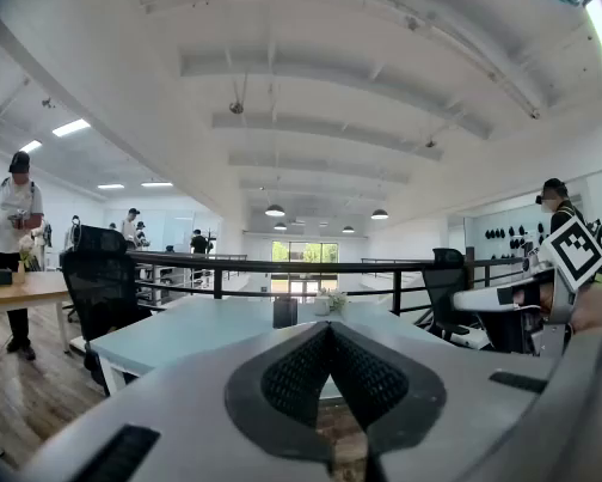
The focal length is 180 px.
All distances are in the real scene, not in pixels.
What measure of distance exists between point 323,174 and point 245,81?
3908mm

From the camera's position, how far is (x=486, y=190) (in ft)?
9.716

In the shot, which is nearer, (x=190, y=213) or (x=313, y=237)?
(x=190, y=213)

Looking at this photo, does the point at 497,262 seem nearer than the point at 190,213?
Yes

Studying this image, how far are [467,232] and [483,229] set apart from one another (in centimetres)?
55.3

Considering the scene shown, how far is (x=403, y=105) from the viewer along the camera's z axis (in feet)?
8.781

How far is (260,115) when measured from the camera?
345.2 centimetres

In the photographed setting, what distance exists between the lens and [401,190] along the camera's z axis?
5.897 m

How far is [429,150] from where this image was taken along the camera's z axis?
12.908 feet

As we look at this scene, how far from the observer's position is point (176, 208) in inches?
217.90

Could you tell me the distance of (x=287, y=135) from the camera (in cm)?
410.4

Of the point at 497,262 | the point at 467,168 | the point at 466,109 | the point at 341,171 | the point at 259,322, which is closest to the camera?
the point at 259,322

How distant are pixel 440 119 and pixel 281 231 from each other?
21.211 feet

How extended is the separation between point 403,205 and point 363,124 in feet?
11.518

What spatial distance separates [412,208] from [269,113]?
5220 millimetres

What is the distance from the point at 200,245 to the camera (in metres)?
5.660

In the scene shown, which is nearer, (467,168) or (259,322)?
(259,322)

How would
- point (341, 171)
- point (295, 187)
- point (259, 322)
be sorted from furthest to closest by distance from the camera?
point (295, 187)
point (341, 171)
point (259, 322)

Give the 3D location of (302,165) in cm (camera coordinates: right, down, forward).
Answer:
(1.5, -231.7, 530.5)

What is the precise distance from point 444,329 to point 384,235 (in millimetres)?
6262

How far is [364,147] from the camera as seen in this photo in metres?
4.308

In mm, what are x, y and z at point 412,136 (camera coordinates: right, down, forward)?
(2725, -2633, 3565)

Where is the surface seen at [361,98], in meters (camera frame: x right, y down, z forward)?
(1.066, -2.731, 2.745)
